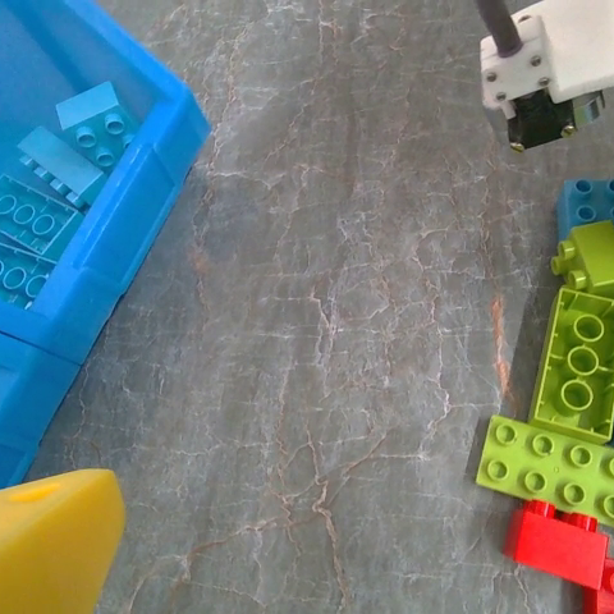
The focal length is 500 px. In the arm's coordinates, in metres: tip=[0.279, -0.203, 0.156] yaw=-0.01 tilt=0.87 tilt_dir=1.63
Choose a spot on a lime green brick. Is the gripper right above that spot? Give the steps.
Lime green brick: at (592, 262)
Spot straight below the gripper: (405, 515)
Gap right in the image ≈ 0.091 m
Gap up in the image ≈ 0.103 m
Image right, in the arm's axes = (cos(yaw), sin(yaw)) = (cos(-0.01), sin(-0.01)) = (1.000, -0.010)
Image up, in the arm's axes = (-sin(yaw), cos(yaw)) = (0.010, 1.000)
Move = gap right * image right + gap up * image up = 0.091 * (1.000, -0.010) + 0.103 * (0.010, 1.000) = (0.092, 0.102) m
Target = tip + move = (0.279, -0.203) + (0.092, 0.102) = (0.371, -0.101) m
Distance to move = sqrt(0.092^2 + 0.102^2) = 0.137 m
Lined up (within 0.02 m)? 0.137 >= 0.02, so no
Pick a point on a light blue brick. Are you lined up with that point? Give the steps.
Light blue brick: at (35, 220)
Spot straight below the gripper: (405, 515)
Gap right in the image ≈ -0.204 m
Gap up in the image ≈ 0.157 m
Image right, in the arm's axes = (cos(yaw), sin(yaw)) = (cos(-0.01), sin(-0.01)) = (1.000, -0.010)
Image up, in the arm's axes = (-sin(yaw), cos(yaw)) = (0.010, 1.000)
Move = gap right * image right + gap up * image up = -0.204 * (1.000, -0.010) + 0.157 * (0.010, 1.000) = (-0.202, 0.159) m
Target = tip + move = (0.279, -0.203) + (-0.202, 0.159) = (0.077, -0.044) m
Distance to move = sqrt((-0.202)^2 + 0.159^2) = 0.257 m
Lined up (within 0.02 m)? 0.257 >= 0.02, so no
